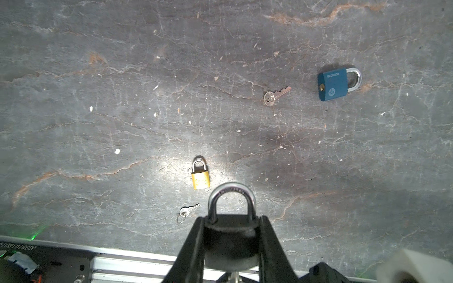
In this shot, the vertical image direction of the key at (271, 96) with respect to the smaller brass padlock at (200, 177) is up.
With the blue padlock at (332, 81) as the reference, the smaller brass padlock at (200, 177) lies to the left in the picture.
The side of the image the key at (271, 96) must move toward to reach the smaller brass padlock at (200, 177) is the left.
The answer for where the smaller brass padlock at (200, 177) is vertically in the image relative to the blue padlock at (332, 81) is down.
